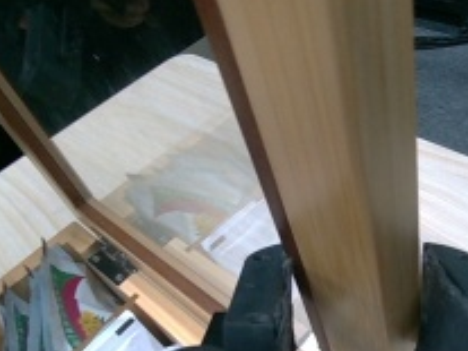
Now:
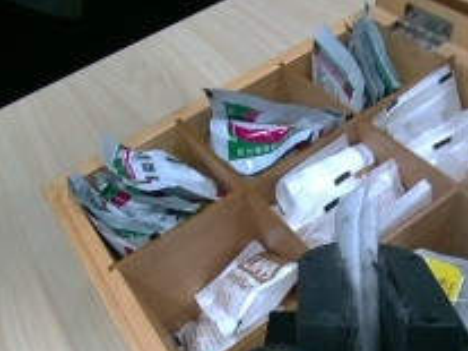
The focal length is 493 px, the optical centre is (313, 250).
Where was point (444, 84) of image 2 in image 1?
[125, 333]
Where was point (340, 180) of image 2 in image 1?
out of view
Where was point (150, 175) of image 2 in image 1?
out of view
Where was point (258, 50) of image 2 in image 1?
[23, 238]
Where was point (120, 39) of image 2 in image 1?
out of view
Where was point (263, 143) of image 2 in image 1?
out of view
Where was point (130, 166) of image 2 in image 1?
out of view
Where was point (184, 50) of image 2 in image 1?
out of view
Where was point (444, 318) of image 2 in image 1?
on the gripper
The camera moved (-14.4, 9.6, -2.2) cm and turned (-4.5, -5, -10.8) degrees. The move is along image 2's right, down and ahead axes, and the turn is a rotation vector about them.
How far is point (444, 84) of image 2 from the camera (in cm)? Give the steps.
Same point in image 1: (125, 333)
Lens distortion: small
Corrected for the turn = (125, 333) rotated by (4.5, 5, 10.8) degrees = (166, 261)
Disparity in x = 166 - 444 = -278 px
Pixels from centre = 166 - 313 = -147 px
Depth = (focal length × move right - pixels from centre × move ahead) / disparity = (493 × (-14.4) - (-147) × (-2.2)) / (-278) = (-7099.2 - 323.4) / (-278) = -7422.6 / (-278) = 26.7 cm
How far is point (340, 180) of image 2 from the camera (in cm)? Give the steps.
Same point in image 1: out of view, so can't triangulate
Depth by eye ≈ 24.3 cm
